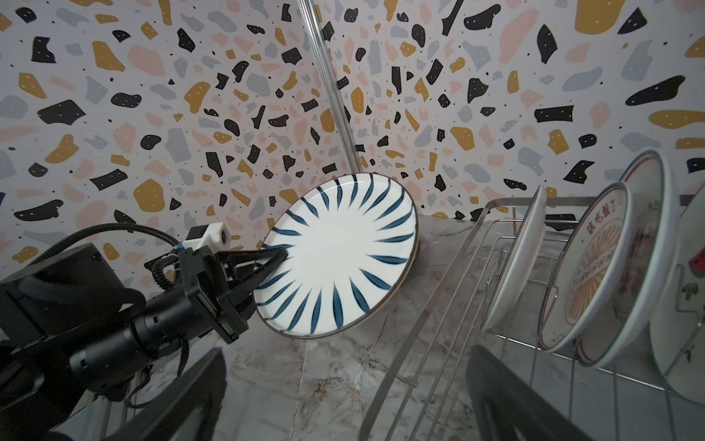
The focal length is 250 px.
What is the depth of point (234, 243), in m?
0.649
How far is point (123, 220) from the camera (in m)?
0.518
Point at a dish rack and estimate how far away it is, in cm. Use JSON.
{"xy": [422, 398], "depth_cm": 30.0}
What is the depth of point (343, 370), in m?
0.366
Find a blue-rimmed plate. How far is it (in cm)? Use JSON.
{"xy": [346, 232], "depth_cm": 28.3}
